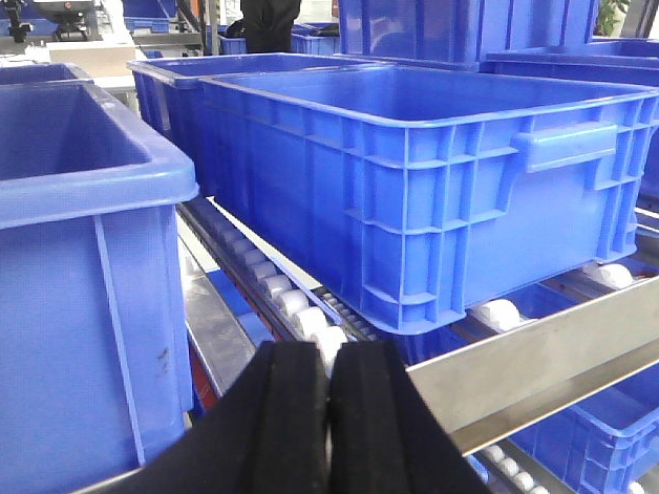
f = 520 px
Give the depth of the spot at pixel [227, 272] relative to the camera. The image puts the spot at pixel [227, 272] at a depth of 56.6 centimetres.
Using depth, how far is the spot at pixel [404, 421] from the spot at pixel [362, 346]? Between the spot at pixel [404, 421] and the spot at pixel [362, 346], the distance is 2.3 centimetres.
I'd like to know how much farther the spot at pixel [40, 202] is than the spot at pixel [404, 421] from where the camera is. Behind the spot at pixel [404, 421], at a greater camera distance, sits the spot at pixel [40, 202], by 11.3 centimetres.
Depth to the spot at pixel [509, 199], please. The spot at pixel [509, 199] lies at roughly 39.9 centimetres from the camera.
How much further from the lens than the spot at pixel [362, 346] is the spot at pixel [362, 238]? The depth gap between the spot at pixel [362, 346] and the farther spot at pixel [362, 238] is 29.1 centimetres.
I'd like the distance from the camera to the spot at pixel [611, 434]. The spot at pixel [611, 434] is at a depth of 80.0 centimetres.
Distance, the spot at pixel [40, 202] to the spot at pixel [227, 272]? The straight-line distance between the spot at pixel [40, 202] and the spot at pixel [227, 272] is 37.1 centimetres.
